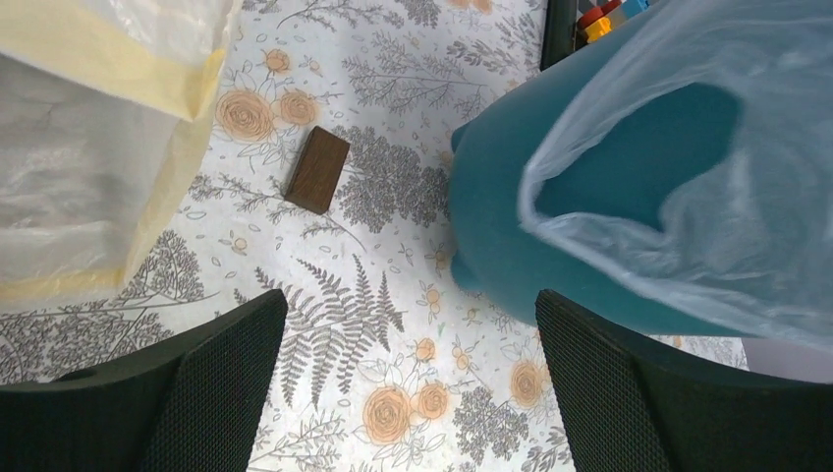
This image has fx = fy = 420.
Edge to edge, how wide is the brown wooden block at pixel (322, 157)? It's about 3.0 cm across.
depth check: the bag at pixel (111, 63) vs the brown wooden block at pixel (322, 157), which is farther the brown wooden block
